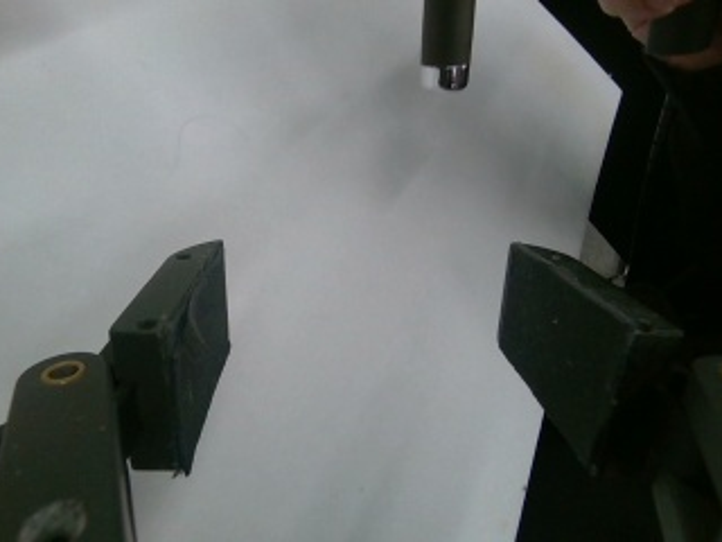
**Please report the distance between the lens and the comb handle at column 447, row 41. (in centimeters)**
18.2 cm.

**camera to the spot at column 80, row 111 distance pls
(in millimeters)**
164 mm.

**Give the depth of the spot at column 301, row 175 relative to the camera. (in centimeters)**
21.1 cm.

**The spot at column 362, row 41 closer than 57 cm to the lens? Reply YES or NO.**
YES.

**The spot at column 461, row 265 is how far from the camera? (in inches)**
9.7 in.

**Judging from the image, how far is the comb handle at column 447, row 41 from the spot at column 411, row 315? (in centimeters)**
10.8 cm.

